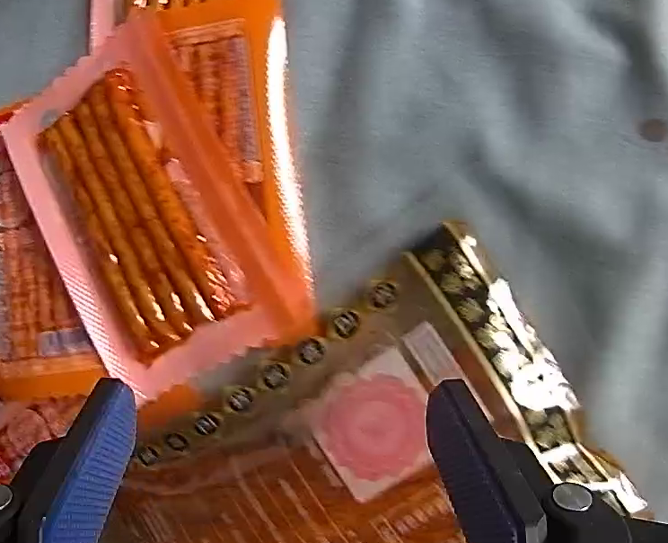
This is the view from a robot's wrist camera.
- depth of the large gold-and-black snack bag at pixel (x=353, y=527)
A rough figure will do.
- 16 centimetres
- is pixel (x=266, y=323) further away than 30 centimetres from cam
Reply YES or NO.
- NO
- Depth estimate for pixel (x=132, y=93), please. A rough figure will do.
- 16 centimetres
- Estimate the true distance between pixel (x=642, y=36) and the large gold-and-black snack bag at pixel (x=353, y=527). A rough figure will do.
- 18 centimetres
